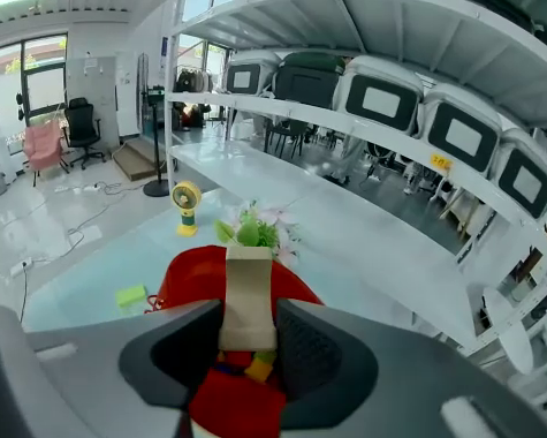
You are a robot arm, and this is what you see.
Q: how far between the tan block located at x=249, y=299 and point x=346, y=199
[metres] Roughly is fine. Answer in JSON.
A: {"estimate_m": 0.95}
Q: Please report the distance between the lens and the tan block located at x=249, y=299. [metres] Roughly is fine. Answer in JSON.
A: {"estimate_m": 0.10}
Q: Please tell me the depth of point x=103, y=115 as seen from the camera. [metres] Roughly is fine. Answer in JSON.
A: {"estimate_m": 1.95}
Q: Which is at less depth: point x=346, y=199 or point x=188, y=228? Answer in JSON.
A: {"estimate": "point x=188, y=228"}
Q: Compare the depth of point x=211, y=224 and point x=359, y=292; which is closer to the camera? Answer in JSON.
A: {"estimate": "point x=359, y=292"}
